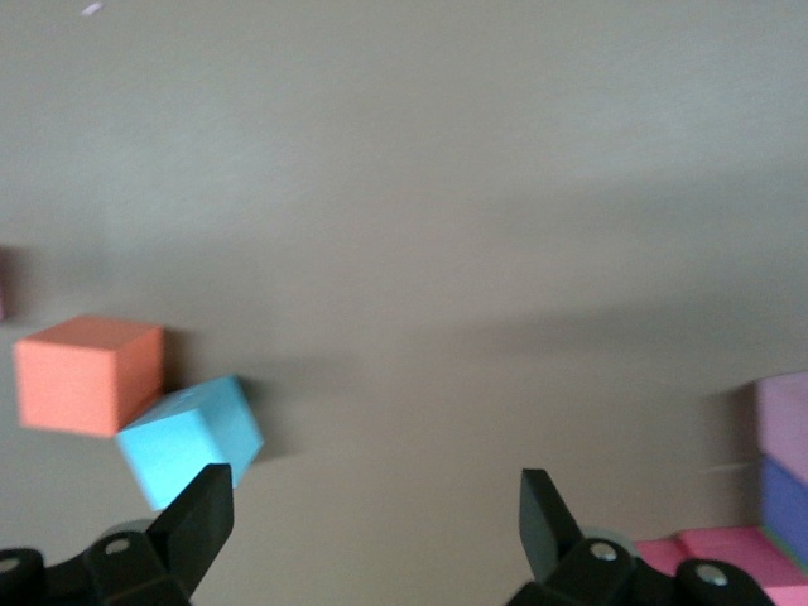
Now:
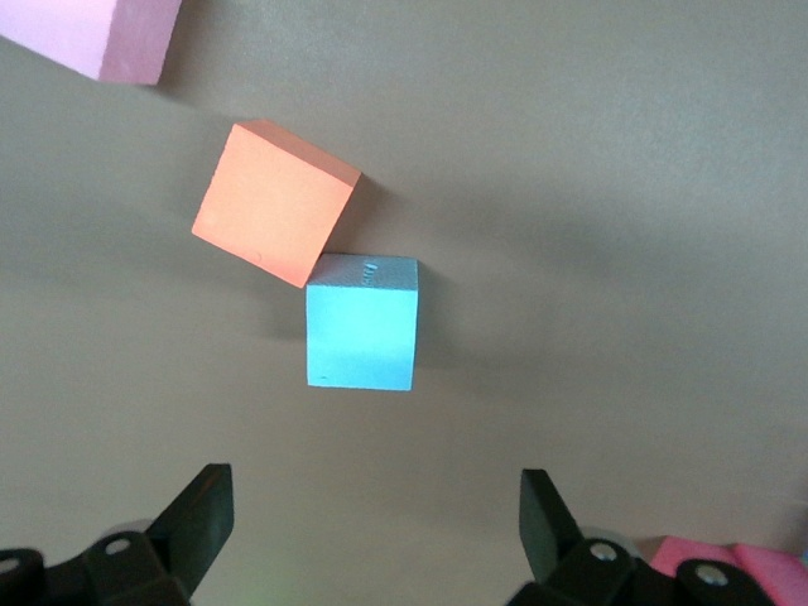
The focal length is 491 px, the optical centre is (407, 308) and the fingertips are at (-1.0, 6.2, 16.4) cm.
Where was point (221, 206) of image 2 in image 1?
[34, 398]
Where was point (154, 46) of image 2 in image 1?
out of view
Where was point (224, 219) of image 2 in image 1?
[39, 407]
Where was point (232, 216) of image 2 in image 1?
[45, 402]
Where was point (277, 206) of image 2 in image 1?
[68, 384]
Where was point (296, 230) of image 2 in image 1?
[88, 396]
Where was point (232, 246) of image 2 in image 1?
[52, 425]
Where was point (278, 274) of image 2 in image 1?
[91, 434]
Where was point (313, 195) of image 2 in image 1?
[88, 366]
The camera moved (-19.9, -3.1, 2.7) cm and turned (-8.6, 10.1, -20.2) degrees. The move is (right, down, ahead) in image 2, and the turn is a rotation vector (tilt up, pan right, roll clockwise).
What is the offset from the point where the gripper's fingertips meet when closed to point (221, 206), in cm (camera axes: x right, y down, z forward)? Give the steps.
Same point in image 1: (34, 398)
Lens distortion: small
With the camera's turn undone = (34, 398) rotated by (8.6, -10.1, 20.2) degrees = (-123, 159)
Disparity in x = -123 - 221 = -344 px
Pixels from centre = -123 - 407 = -530 px
Depth = (focal length * move right - pixels from centre * move ahead) / disparity = (491 * (-19.9) - (-530) * 2.7) / (-344) = (-9770.9 - (-1431)) / (-344) = -8339.9 / (-344) = 24.2 cm
Right of the camera = (x - centre x) * depth / focal length = (221 - 407) * 24.2 / 491 = -9.2 cm
Down from the camera = (y - centre y) * depth / focal length = (206 - 308) * 24.2 / 491 = -5.0 cm
From the fingertips = (right, down, depth) - fingertips = (-9.2, -5.0, 24.2) - (-1.0, 6.2, 16.4) = (-8.2, -11.2, 7.8) cm
Between the fingers? no
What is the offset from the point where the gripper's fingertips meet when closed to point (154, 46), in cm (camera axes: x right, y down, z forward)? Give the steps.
Same point in image 1: out of view, so can't triangulate
Depth by eye: about 24.7 cm
Right of the camera: about -12.9 cm
Down from the camera: about -13.4 cm
From the fingertips = (right, down, depth) - fingertips = (-12.9, -13.4, 24.7) - (-1.0, 6.2, 16.4) = (-11.9, -19.6, 8.3) cm
Between the fingers? no
